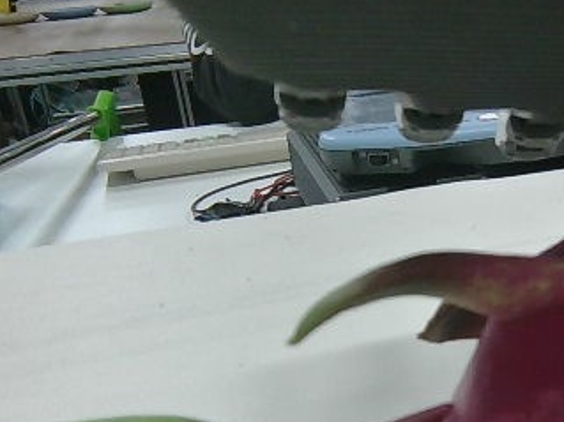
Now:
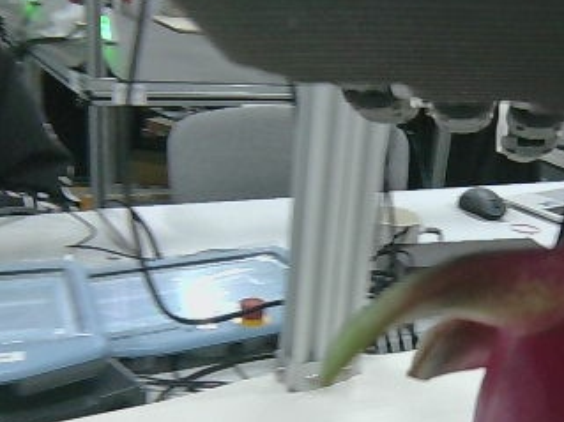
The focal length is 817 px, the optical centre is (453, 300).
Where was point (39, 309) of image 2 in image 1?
out of view
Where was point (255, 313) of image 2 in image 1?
out of view
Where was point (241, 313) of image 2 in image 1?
out of view
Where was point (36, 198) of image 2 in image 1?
hidden
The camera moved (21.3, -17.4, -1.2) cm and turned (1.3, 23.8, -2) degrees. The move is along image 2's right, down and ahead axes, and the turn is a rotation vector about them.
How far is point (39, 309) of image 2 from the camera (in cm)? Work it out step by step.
In image 1: out of view, so can't triangulate
Depth by eye ≈ 70.4 cm
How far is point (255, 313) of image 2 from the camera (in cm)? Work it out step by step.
In image 1: out of view, so can't triangulate
Depth by eye ≈ 86.8 cm
